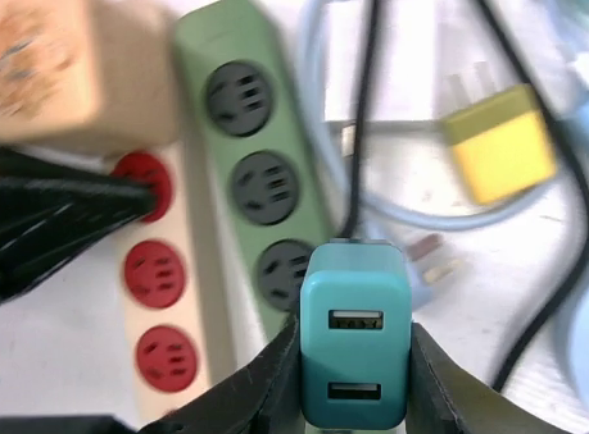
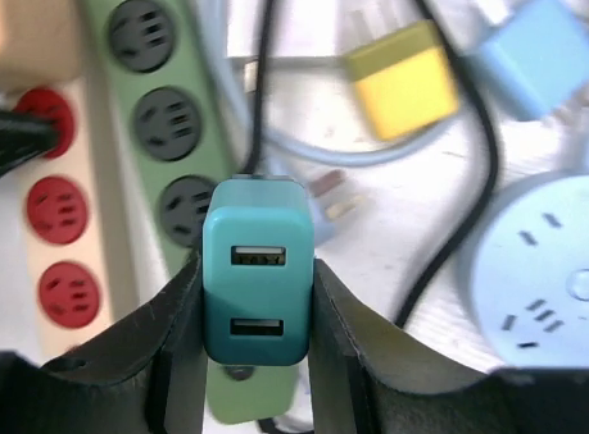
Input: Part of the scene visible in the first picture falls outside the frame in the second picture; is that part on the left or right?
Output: left
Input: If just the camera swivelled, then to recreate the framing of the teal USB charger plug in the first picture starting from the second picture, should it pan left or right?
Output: left
